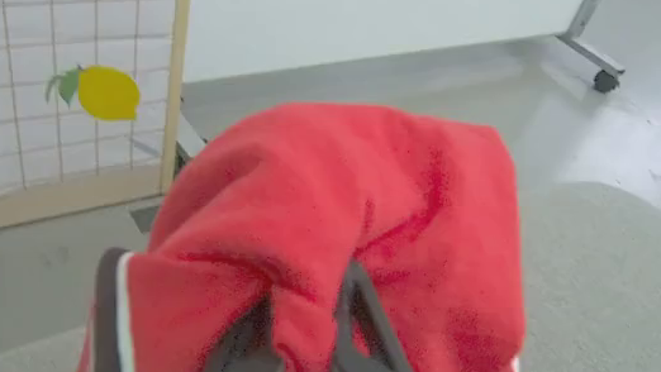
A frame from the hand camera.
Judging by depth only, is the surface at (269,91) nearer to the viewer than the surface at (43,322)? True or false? false
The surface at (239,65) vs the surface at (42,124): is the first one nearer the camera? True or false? false
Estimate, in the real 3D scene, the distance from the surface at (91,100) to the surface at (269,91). 50.5cm
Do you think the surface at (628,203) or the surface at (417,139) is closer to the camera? the surface at (417,139)
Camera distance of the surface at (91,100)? 76.9cm
